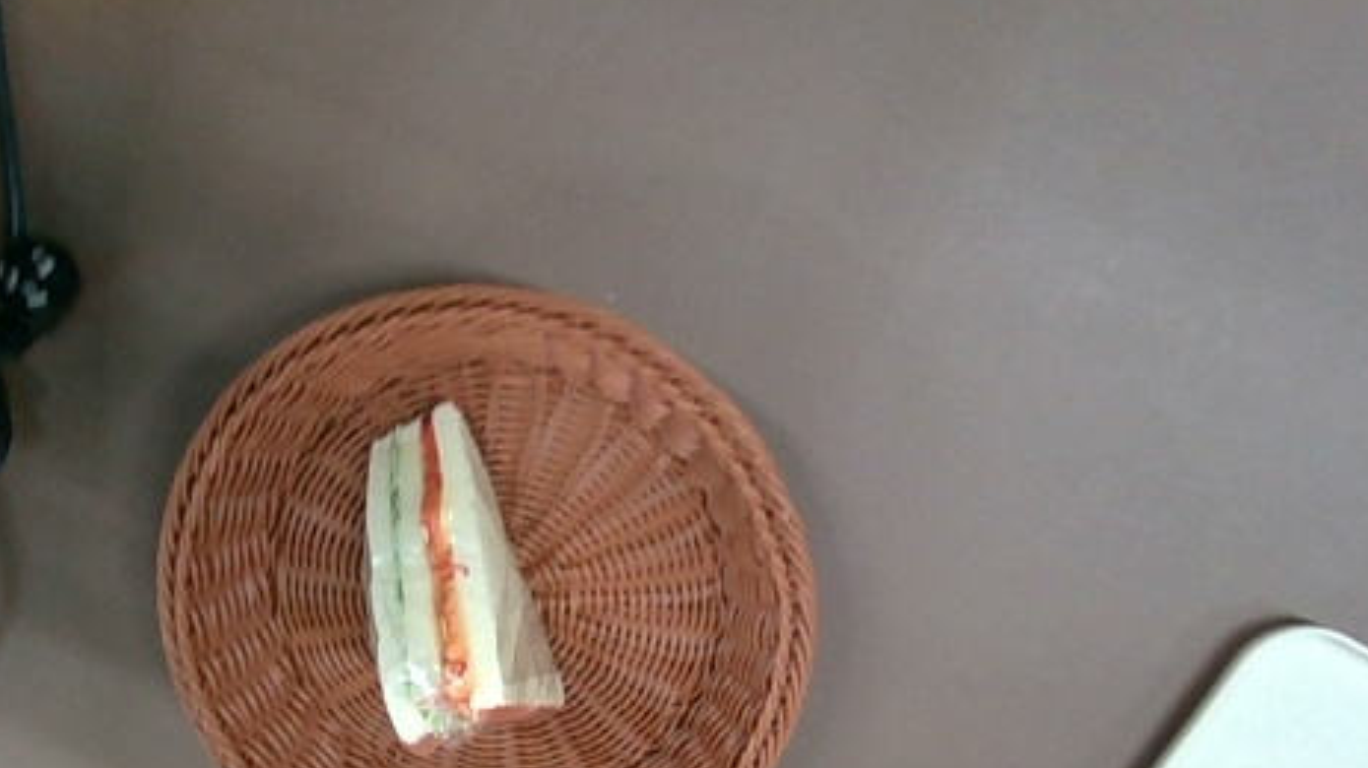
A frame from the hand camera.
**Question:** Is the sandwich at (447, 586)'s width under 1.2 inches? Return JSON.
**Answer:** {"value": false}

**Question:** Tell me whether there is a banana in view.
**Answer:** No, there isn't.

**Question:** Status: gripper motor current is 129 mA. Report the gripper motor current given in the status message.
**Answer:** The gripper motor current is 129 mA.

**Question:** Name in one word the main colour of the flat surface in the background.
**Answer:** Grey

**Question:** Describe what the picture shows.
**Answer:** A wrapped sandwich lies in a round brown wicker basket on a plain surface, with part of a white object at the lower right and something black at the left edge.

